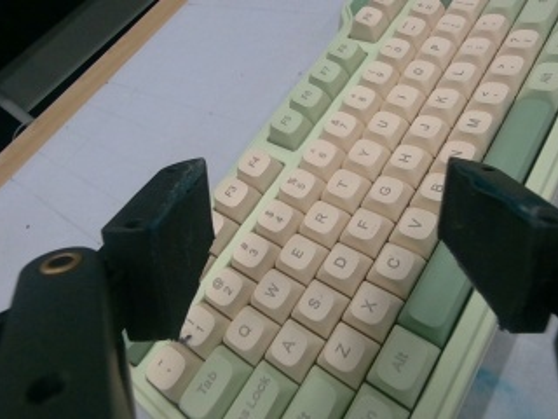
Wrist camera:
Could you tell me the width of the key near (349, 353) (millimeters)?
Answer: 17 mm
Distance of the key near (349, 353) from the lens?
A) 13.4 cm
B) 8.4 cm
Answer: A
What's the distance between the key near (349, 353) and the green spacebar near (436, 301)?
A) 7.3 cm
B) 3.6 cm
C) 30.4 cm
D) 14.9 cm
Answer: B
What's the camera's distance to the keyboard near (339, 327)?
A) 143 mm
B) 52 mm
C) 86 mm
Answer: A
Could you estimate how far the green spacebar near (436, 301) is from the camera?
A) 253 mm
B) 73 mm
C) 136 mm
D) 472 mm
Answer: C
